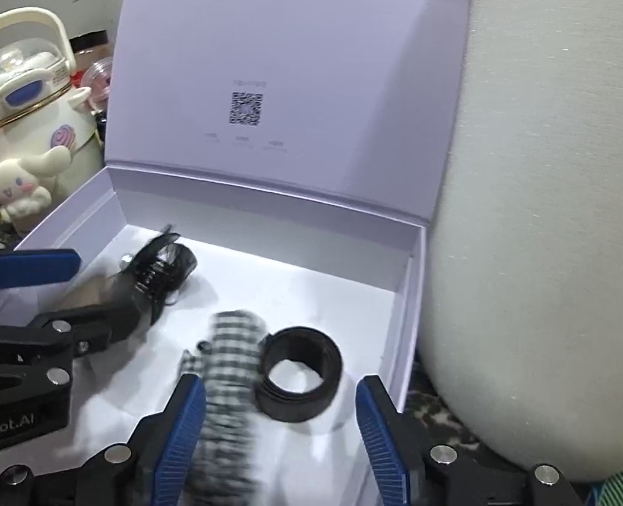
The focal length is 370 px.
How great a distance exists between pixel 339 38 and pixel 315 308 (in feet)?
0.508

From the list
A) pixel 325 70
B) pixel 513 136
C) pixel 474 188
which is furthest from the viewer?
pixel 325 70

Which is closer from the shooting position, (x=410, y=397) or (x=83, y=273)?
(x=410, y=397)

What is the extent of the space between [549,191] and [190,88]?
0.197m

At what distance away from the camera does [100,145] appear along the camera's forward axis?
0.247 m

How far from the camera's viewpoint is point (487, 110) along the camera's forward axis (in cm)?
14.3

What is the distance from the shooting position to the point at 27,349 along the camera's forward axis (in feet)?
0.278

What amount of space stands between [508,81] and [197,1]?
7.10 inches

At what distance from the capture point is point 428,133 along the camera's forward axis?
17.5cm

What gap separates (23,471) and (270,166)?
0.605ft

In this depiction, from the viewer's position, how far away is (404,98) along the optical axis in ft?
0.566

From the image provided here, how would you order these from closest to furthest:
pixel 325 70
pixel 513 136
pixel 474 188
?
pixel 513 136
pixel 474 188
pixel 325 70

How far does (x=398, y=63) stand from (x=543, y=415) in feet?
0.599

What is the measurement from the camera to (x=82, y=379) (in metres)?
0.169

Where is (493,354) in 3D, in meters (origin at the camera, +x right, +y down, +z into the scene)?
(0.083, 0.044, 0.146)

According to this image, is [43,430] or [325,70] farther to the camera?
[325,70]

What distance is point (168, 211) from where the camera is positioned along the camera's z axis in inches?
9.52

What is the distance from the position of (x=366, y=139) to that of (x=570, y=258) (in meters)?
0.116

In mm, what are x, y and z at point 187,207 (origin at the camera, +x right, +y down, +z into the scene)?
(-83, -32, 234)

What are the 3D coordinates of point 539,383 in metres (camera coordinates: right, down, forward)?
(0.100, 0.053, 0.128)

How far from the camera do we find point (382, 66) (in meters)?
0.170

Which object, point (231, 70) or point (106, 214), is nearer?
point (231, 70)

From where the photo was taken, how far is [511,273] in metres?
0.136
